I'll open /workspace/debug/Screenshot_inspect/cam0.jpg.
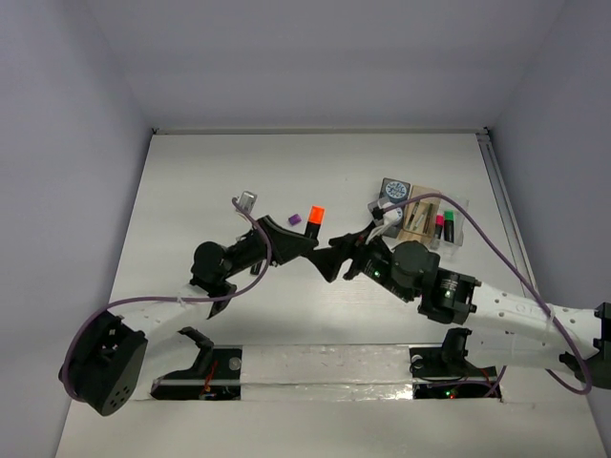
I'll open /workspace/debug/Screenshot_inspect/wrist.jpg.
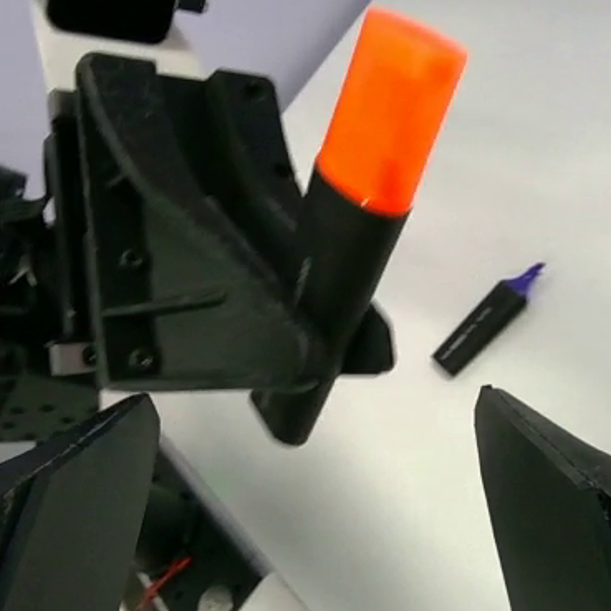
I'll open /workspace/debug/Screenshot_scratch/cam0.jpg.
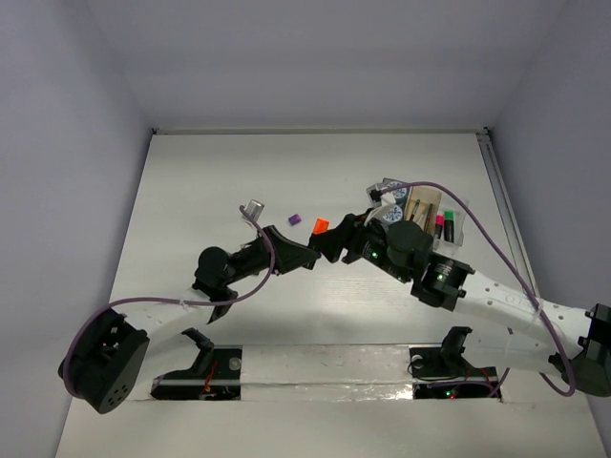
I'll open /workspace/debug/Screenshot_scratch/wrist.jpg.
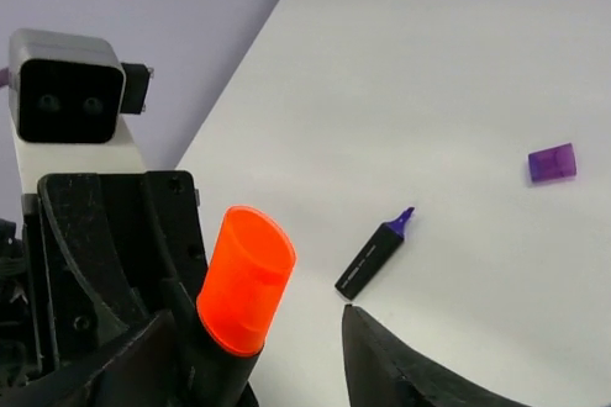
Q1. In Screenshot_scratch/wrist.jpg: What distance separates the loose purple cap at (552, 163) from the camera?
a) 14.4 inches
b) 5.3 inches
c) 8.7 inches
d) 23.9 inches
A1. a

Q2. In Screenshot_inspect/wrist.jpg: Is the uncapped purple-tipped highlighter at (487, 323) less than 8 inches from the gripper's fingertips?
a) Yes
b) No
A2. b

